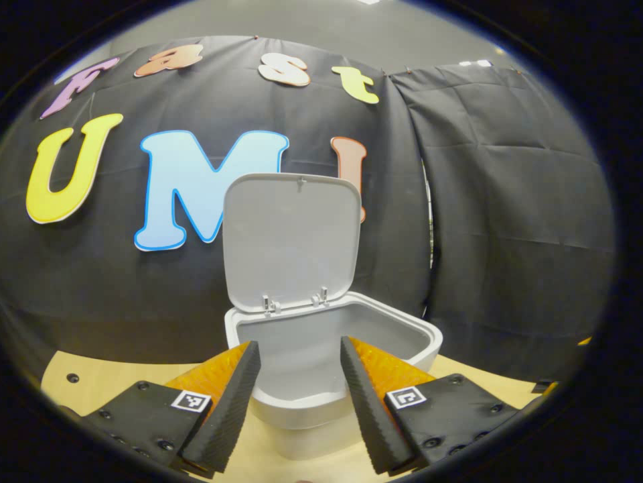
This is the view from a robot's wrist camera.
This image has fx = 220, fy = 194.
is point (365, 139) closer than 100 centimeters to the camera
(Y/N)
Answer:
Y
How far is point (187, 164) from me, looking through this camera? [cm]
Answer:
39.0 centimeters
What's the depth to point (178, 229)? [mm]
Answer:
400 millimeters
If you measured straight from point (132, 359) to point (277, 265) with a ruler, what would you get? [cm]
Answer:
57.3 centimeters
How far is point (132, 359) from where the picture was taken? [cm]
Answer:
33.0 centimeters
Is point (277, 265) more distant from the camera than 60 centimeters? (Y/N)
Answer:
N
